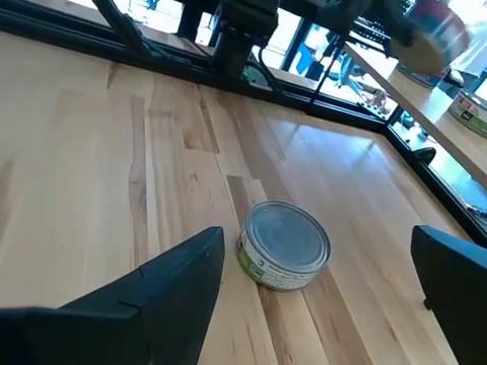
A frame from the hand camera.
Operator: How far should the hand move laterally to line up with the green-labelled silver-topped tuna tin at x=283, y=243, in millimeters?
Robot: Left by 19 millimeters.
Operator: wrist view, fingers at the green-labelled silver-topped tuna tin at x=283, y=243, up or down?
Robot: Down.
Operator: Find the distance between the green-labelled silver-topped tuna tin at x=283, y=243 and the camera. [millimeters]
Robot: About 293 millimeters.
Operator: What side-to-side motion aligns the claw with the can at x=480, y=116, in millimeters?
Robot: Right by 245 millimeters.
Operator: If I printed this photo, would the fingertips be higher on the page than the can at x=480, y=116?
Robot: No.
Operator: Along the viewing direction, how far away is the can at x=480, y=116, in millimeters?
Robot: About 445 millimeters.
